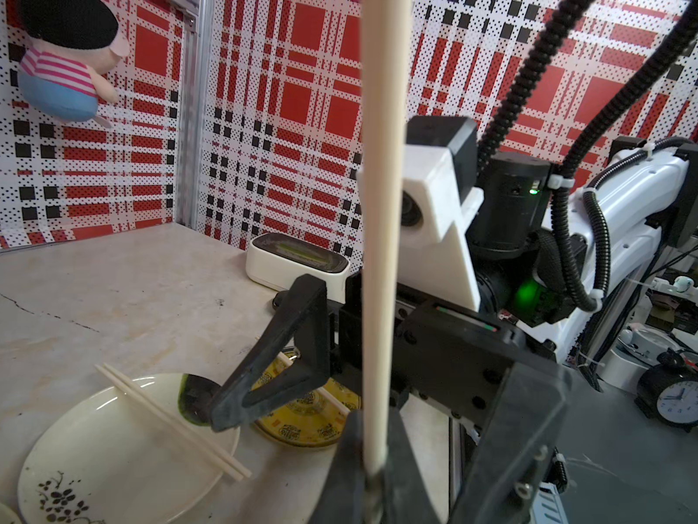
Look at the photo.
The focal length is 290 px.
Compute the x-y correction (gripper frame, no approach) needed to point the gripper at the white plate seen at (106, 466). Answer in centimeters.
It's 22.1 centimeters left and 16.7 centimeters down.
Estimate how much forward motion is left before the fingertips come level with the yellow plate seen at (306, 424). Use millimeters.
155 millimeters ahead.
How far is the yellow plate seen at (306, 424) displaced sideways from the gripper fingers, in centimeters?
Something like 7.2 centimeters left.
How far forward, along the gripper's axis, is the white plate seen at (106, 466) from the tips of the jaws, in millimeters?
Roughly 83 millimeters.
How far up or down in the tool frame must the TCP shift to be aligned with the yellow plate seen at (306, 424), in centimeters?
Move the gripper 21.7 centimeters down.
